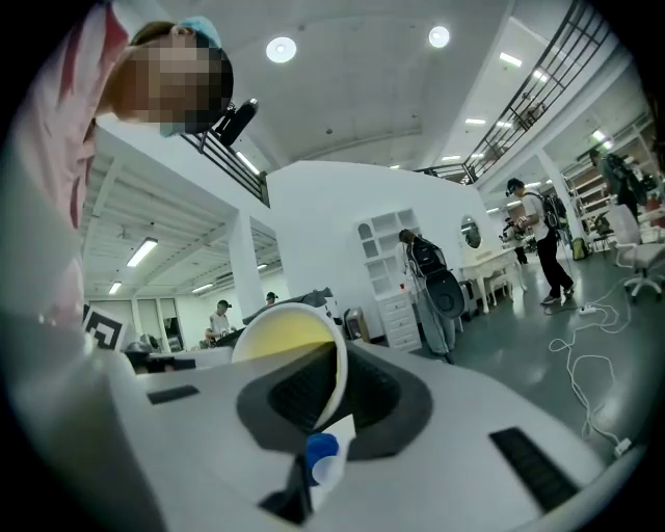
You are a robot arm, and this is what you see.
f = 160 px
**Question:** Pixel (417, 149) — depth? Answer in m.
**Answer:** 5.15

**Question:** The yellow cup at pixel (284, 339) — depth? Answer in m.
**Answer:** 0.12

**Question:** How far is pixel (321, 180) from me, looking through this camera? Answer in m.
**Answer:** 2.61

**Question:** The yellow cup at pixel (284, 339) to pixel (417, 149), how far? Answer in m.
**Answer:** 7.67

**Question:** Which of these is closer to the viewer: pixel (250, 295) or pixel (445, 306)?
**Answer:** pixel (445, 306)

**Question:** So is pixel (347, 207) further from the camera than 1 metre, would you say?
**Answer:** yep

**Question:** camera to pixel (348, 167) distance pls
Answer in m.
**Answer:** 2.58

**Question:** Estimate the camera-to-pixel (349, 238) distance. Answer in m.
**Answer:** 2.44

